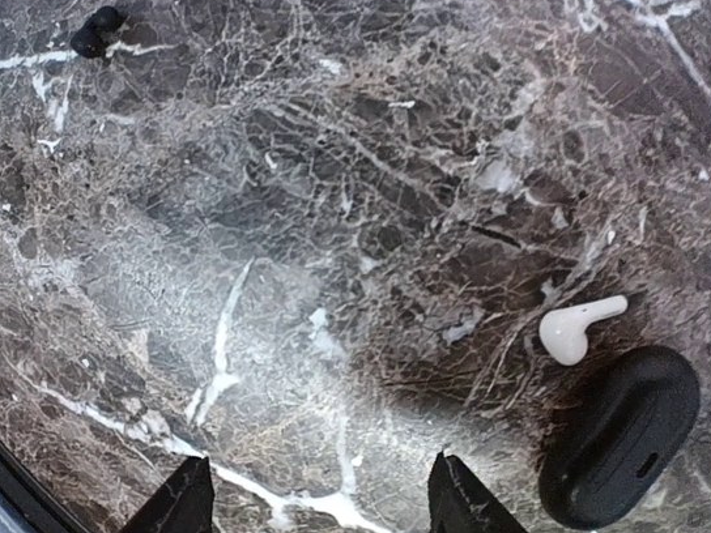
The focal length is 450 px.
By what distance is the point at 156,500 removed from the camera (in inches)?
2.78

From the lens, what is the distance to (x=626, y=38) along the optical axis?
0.412ft

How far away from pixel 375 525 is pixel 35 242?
19.9 cm

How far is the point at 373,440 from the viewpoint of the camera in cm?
15.1

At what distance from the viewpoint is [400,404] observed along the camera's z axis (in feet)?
0.489

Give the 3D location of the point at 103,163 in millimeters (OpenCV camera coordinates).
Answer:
(-108, -44, 168)

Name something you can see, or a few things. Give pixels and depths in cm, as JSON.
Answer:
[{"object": "loose white earbud", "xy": [580, 328], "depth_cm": 12.4}, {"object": "closed black case", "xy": [620, 435], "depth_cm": 11.5}]

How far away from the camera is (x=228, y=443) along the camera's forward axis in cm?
16.3

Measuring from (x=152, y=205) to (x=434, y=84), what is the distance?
0.116m

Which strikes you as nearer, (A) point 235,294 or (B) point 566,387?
(B) point 566,387

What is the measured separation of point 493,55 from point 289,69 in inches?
2.85

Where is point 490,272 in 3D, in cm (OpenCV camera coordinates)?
(4.4, 0.2, 14.1)

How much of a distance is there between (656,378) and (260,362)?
5.30 inches

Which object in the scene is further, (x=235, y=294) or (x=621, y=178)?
(x=235, y=294)

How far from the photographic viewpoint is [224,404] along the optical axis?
0.162m

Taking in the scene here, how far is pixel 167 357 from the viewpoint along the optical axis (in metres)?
0.166

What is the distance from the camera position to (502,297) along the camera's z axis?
0.141 meters

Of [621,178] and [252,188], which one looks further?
[252,188]
